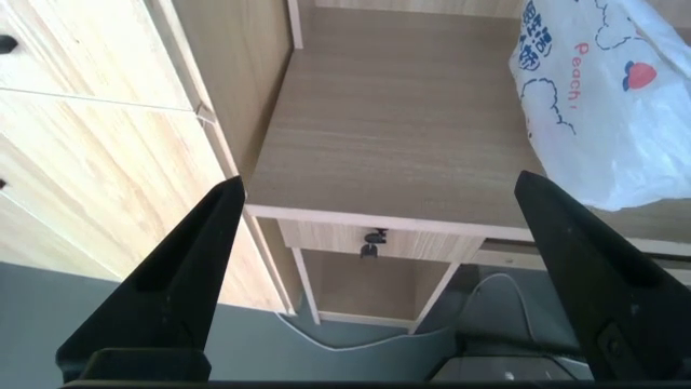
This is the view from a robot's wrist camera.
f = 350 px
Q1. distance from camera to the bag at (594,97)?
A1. 0.393 m

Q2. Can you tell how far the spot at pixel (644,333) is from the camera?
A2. 0.075 m

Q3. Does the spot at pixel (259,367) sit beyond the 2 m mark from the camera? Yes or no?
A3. no

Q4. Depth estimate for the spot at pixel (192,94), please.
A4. 0.368 m

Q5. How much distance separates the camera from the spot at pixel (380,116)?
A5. 0.536 m

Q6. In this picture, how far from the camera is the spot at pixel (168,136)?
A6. 0.419 m

